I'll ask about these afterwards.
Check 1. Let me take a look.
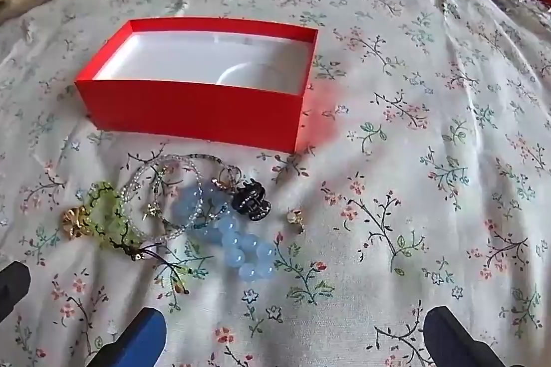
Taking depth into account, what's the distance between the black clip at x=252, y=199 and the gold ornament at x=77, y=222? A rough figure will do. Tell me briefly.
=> 132mm or so.
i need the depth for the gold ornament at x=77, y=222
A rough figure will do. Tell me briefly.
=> Depth: 181mm.
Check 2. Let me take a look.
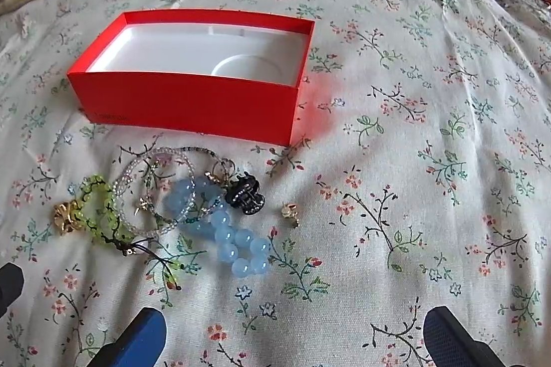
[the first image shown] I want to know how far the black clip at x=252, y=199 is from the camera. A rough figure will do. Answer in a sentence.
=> The black clip at x=252, y=199 sits about 197mm away.
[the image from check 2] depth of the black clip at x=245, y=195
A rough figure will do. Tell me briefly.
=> 191mm, roughly.
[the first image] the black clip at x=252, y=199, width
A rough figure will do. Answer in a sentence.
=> My estimate is 26mm.
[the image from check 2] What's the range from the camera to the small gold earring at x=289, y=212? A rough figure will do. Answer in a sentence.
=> That's 196mm.
